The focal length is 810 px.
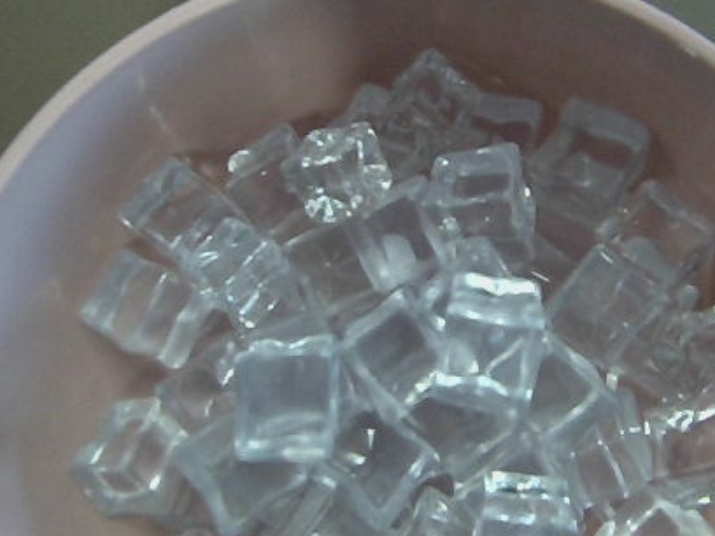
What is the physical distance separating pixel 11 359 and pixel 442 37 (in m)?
0.123

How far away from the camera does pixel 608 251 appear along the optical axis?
19.9 centimetres

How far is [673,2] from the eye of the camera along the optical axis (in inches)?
9.36

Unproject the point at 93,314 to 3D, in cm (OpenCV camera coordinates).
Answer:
(-6.7, 1.2, 21.4)

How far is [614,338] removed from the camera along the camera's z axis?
0.662 feet

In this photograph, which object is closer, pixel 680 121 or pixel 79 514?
pixel 680 121

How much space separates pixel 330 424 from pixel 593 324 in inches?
2.85

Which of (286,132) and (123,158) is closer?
(123,158)

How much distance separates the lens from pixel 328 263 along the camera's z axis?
0.206 meters

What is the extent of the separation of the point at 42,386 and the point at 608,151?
0.151m

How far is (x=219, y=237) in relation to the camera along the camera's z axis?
20.5 cm

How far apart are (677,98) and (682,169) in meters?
0.027

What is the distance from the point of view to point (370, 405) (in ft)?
0.655

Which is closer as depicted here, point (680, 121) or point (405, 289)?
point (680, 121)

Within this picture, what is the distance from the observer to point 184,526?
222mm

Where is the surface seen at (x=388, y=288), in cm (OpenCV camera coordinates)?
(0.8, 0.5, 20.5)

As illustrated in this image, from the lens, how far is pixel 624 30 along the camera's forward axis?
0.508 feet

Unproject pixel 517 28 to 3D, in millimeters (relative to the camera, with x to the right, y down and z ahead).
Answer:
(35, -52, 172)

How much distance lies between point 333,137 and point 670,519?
129 millimetres

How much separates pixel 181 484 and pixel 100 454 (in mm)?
22

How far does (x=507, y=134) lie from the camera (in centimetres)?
20.5
